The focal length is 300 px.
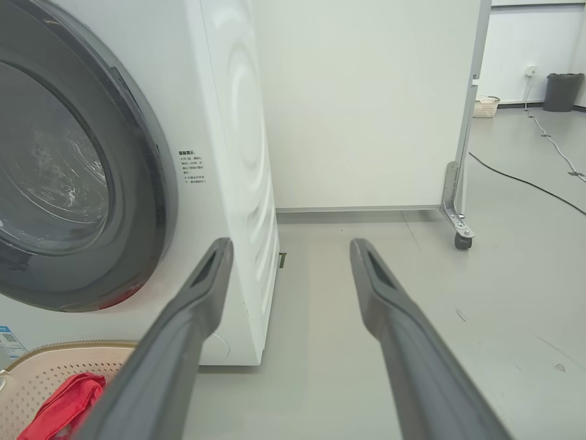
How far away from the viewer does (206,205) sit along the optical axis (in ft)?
1.233

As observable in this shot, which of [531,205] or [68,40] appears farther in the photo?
[531,205]

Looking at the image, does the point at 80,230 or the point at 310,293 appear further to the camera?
the point at 310,293

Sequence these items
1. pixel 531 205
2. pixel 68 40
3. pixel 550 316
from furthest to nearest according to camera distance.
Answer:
1. pixel 531 205
2. pixel 550 316
3. pixel 68 40

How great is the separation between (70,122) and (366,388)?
602mm

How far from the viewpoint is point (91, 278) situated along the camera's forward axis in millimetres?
408

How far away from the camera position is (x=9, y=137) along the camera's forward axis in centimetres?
38.8

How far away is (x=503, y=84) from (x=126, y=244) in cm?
302.1

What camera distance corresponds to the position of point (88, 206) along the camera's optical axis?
42.7 cm

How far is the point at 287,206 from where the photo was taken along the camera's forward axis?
100.5cm

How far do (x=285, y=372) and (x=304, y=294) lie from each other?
0.689 feet

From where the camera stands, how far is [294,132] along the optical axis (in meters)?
0.867

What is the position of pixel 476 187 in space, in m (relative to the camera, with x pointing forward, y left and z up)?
(1.214, -0.714, 0.126)

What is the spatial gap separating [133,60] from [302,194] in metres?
0.711

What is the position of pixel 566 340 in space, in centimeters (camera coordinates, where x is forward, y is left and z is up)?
(58.6, -52.2, -23.0)

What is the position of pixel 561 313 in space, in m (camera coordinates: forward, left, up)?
(0.643, -0.561, -0.196)

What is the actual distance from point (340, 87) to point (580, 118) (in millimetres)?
2189

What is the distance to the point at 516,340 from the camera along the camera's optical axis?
23.48 inches

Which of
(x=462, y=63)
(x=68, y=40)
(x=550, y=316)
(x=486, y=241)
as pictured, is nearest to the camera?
(x=68, y=40)

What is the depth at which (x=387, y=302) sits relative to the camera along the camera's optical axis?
3.09 inches

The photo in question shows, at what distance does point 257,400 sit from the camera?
51.5cm

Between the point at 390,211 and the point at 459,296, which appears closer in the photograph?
the point at 459,296

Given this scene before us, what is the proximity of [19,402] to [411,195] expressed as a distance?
1014 millimetres
